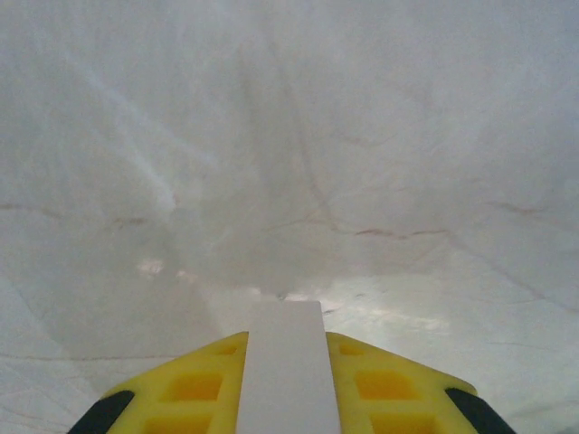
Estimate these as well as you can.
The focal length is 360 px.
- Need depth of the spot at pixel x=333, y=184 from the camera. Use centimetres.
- 10 cm
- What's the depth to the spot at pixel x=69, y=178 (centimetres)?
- 10 cm
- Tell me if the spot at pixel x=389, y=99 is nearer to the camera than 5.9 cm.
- no
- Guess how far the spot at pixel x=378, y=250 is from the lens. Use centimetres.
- 11 cm
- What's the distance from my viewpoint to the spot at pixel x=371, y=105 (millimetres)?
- 98 mm
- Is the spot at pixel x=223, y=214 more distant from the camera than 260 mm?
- no
